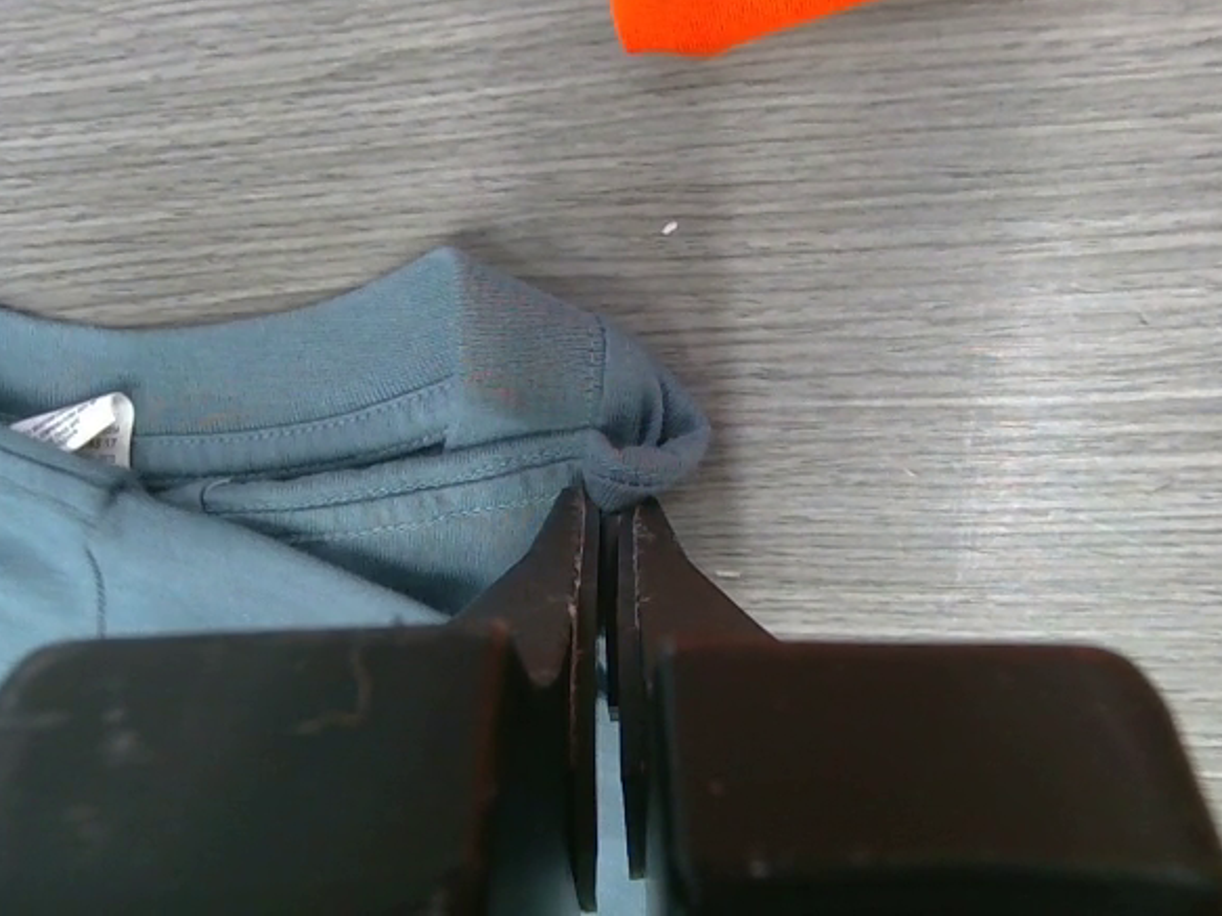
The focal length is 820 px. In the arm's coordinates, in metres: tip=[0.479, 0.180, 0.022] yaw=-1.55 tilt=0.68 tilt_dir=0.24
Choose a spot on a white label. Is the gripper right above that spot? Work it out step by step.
White label: pixel (93, 428)
Spot straight below the gripper: (618, 504)
Offset right in the picture ≈ -0.104 m
Offset up in the picture ≈ 0.011 m
Picture right, in the arm's axes = (cos(yaw), sin(yaw)) = (cos(-1.55), sin(-1.55)) = (0.021, -1.000)
Picture up, in the arm's axes = (-sin(yaw), cos(yaw)) = (1.000, 0.021)
Move = offset right × picture right + offset up × picture up = -0.104 × (0.021, -1.000) + 0.011 × (1.000, 0.021) = (0.009, 0.104) m
New position = tip + move = (0.479, 0.180) + (0.009, 0.104) = (0.488, 0.284) m
Distance to move = √(0.009² + 0.104²) = 0.104 m
Lined up (within 0.02 m)? 0.104 ≥ 0.02, so no
